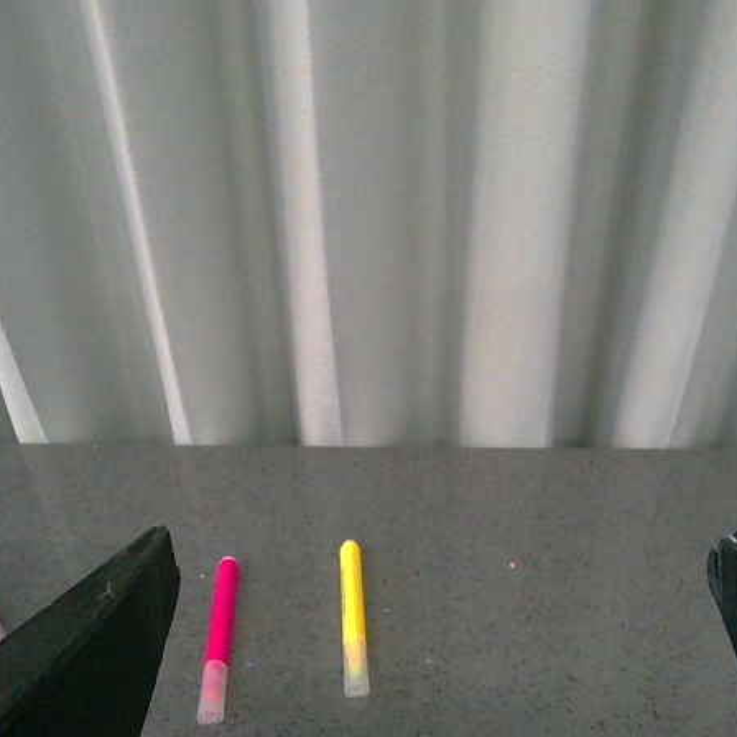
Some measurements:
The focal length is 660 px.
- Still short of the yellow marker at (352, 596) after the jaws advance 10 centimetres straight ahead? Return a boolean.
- true
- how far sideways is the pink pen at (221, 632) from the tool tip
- 11.5 centimetres left
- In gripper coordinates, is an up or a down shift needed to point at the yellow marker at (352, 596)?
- down
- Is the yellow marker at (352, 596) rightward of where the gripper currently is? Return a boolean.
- false
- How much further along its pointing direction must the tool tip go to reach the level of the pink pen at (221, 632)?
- 22.4 centimetres
